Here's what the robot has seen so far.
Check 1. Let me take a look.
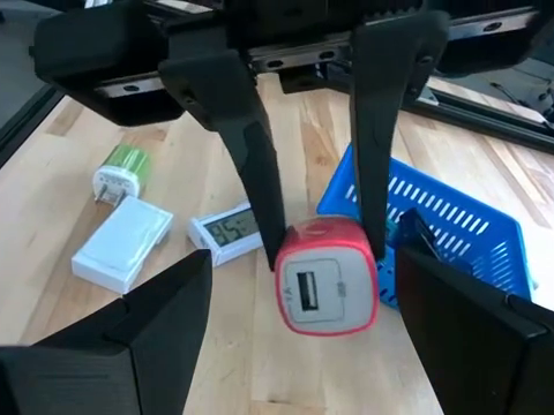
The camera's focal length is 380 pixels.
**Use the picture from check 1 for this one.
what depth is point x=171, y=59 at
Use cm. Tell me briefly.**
The distance between the lens and point x=171, y=59 is 11.7 centimetres.

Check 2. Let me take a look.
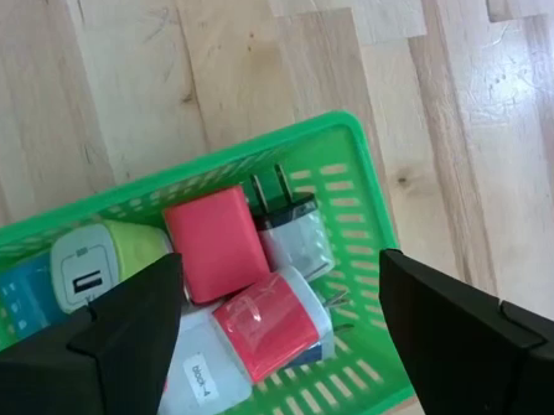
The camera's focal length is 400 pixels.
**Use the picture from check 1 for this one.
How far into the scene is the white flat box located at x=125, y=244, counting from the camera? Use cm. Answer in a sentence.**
The estimated depth of the white flat box located at x=125, y=244 from the camera is 22.8 centimetres.

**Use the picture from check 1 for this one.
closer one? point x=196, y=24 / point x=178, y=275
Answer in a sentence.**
When point x=196, y=24 and point x=178, y=275 are compared by distance to the camera, the closer is point x=178, y=275.

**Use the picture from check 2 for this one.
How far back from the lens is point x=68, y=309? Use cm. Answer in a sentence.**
Relative to the camera, point x=68, y=309 sits at a depth of 12.9 centimetres.

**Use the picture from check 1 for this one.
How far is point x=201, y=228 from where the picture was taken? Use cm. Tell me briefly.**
The distance from the camera to point x=201, y=228 is 25.7 centimetres.

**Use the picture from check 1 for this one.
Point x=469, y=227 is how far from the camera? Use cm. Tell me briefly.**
The distance between the lens and point x=469, y=227 is 31.8 centimetres.

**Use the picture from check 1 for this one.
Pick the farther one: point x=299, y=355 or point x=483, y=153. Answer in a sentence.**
Of the two, point x=299, y=355 and point x=483, y=153, the farther is point x=483, y=153.

